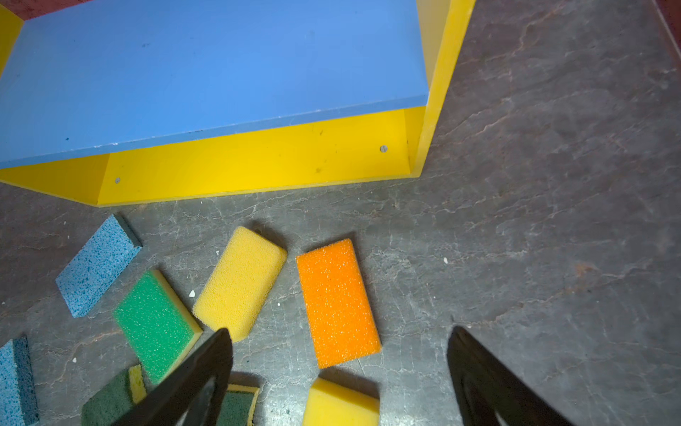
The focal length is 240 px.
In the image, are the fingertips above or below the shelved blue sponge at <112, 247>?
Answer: The fingertips appear below the shelved blue sponge at <112, 247> in the image.
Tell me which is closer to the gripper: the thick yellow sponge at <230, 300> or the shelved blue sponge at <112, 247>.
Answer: It would be the thick yellow sponge.
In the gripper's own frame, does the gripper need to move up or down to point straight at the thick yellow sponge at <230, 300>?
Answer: To aim directly at the thick yellow sponge at <230, 300>, the end effector must shift, in its own frame, down.
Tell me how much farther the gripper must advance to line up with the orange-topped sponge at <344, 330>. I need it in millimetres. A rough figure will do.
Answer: Around 112 millimeters to go.
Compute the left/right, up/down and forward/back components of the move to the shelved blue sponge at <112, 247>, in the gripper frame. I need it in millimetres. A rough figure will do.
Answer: The gripper should go 333 millimeters left, 118 millimeters down and 226 millimeters forward.
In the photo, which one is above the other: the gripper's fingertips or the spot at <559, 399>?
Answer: In the photo, the gripper's fingertips are above the spot at <559, 399>.
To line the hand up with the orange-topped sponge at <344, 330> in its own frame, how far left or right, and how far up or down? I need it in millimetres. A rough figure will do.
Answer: You'd move 7 millimeters right and 135 millimeters down.
